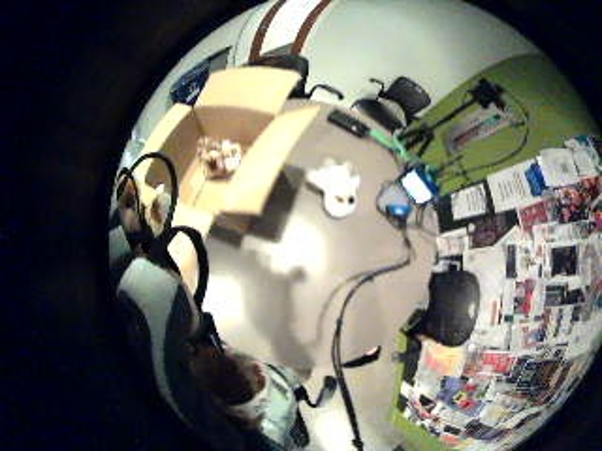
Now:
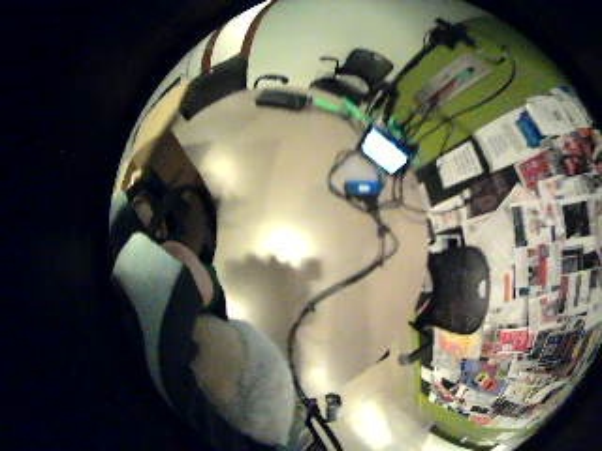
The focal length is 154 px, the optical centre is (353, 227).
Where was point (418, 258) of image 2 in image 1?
[425, 272]
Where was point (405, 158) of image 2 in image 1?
[430, 196]
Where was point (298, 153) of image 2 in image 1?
[357, 173]
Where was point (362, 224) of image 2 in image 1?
[393, 236]
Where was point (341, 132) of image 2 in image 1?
[387, 163]
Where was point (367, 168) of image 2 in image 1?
[403, 196]
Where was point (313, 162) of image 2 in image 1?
[367, 184]
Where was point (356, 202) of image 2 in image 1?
[392, 219]
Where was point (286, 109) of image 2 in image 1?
[350, 133]
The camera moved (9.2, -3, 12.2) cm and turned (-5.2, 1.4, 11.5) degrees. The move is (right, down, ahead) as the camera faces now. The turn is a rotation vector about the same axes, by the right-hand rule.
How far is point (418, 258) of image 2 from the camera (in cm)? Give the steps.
In image 1: (425, 272)
Lens distortion: too large to triangulate
Depth ≈ 40.0 cm
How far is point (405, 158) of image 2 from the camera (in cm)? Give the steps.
In image 1: (430, 196)
Lens distortion: too large to triangulate
Depth ≈ 32.3 cm
